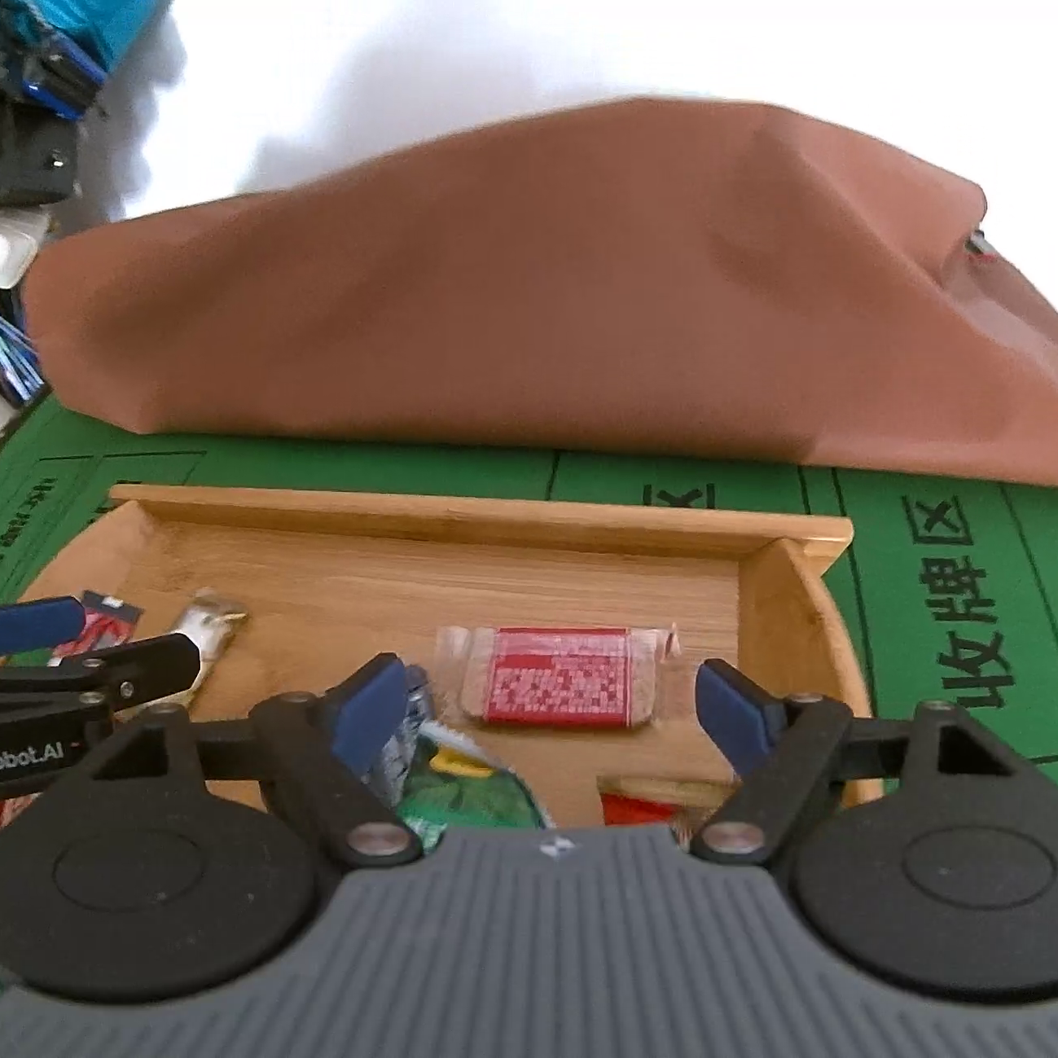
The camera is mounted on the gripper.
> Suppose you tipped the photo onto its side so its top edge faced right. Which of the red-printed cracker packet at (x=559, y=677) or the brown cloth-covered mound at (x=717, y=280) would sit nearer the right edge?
The brown cloth-covered mound
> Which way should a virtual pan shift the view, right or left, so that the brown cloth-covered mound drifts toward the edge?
Left
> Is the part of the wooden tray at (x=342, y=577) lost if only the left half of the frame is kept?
No
